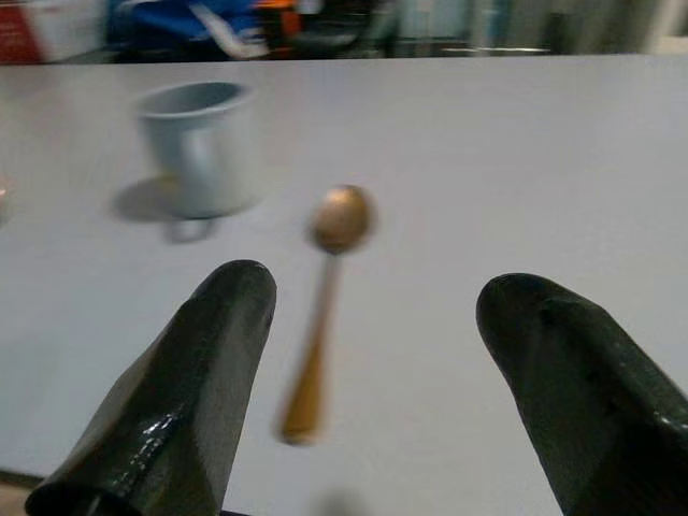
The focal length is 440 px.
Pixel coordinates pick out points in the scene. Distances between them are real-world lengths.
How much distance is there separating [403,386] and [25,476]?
0.16 meters

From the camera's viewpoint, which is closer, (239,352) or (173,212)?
(239,352)

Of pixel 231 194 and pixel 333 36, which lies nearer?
pixel 231 194

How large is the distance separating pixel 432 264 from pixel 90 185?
0.31 meters

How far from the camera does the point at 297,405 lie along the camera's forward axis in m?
0.19

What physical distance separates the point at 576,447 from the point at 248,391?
0.06m

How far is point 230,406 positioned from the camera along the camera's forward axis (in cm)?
7.4

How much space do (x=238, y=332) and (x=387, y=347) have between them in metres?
0.14

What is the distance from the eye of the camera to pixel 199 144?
28.2cm

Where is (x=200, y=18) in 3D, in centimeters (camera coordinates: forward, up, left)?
(81.2, 43.6, 26.8)

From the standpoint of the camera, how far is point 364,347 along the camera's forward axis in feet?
0.69

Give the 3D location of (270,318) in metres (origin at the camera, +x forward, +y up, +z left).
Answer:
(0.106, -0.016, 0.018)

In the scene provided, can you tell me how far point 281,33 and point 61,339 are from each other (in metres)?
0.75

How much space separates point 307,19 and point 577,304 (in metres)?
0.94

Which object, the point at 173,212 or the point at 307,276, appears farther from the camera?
the point at 173,212

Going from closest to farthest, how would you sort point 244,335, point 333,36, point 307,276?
point 244,335 → point 307,276 → point 333,36

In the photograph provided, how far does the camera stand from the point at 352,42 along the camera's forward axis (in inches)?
32.69

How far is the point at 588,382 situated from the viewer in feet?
0.21

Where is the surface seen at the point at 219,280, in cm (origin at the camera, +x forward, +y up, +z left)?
(8.8, -0.6, 2.5)

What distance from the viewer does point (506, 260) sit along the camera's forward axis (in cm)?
25.7

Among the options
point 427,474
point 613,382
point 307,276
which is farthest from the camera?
point 307,276

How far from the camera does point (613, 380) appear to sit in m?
0.06

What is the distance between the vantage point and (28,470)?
17.6cm
